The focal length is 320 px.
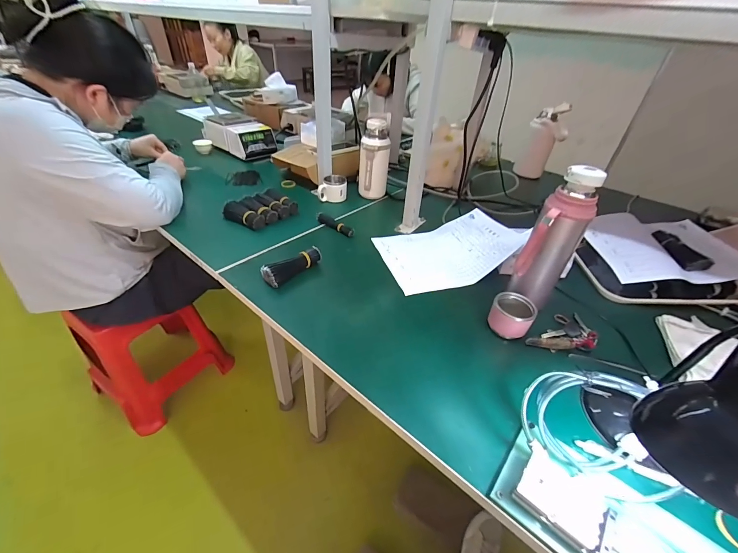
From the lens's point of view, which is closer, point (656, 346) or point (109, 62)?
point (656, 346)

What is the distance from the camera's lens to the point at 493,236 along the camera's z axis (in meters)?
0.727

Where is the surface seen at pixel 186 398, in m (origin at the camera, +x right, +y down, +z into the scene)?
(-0.693, 0.462, 1.211)

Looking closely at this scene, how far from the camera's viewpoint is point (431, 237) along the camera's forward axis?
79.4cm

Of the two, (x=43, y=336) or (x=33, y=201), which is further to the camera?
(x=43, y=336)

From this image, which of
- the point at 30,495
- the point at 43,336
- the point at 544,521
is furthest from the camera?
the point at 43,336

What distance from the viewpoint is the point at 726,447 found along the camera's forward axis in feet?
0.815

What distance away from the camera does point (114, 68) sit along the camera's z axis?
0.742m

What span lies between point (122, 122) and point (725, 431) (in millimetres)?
1143

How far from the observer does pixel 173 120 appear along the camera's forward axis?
5.090 feet

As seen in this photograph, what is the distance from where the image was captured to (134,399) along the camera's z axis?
1037 millimetres

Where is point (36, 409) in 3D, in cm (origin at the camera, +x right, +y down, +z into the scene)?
(-117.9, 47.0, 113.0)

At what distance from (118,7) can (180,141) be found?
78.7 centimetres

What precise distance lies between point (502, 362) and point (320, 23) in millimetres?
825

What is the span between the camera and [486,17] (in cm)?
55.7

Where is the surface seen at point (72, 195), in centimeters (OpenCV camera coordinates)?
(-66.2, -18.1, 71.1)

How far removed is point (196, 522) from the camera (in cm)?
90.3

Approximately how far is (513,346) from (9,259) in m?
1.080

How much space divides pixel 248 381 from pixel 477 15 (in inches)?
51.84

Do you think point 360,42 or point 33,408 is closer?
point 360,42

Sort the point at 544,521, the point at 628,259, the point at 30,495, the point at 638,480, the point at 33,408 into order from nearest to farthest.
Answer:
1. the point at 544,521
2. the point at 638,480
3. the point at 628,259
4. the point at 30,495
5. the point at 33,408

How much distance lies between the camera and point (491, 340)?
1.845 feet

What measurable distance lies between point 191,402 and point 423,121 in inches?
49.19
